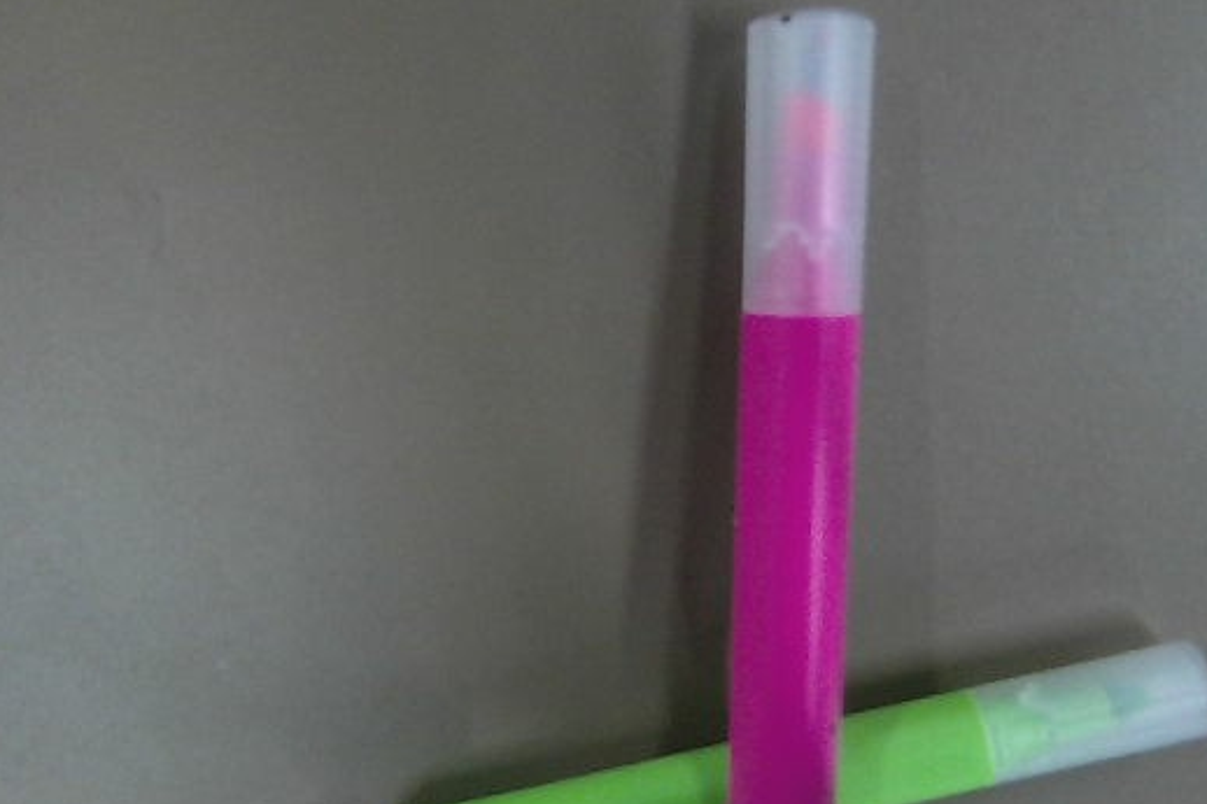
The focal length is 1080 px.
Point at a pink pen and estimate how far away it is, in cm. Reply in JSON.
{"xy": [807, 57], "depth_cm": 12.9}
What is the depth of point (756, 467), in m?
0.142
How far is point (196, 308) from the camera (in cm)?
14.6
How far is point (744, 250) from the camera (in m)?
0.149
